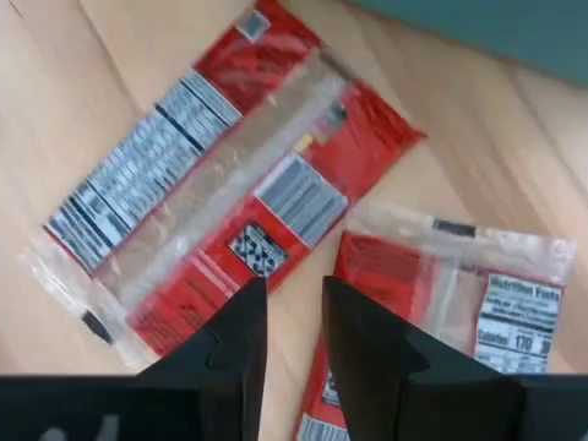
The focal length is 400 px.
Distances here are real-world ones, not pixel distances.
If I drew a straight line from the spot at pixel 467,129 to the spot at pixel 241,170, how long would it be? approx. 11.7cm
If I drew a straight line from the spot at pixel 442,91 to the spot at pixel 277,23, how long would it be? approx. 9.3cm
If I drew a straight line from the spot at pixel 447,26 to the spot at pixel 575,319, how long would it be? approx. 15.7cm
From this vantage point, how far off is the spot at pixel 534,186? approx. 21.1cm
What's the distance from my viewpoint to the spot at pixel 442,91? approx. 21.1cm
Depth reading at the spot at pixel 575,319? approx. 20.9cm
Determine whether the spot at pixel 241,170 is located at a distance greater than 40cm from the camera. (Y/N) N
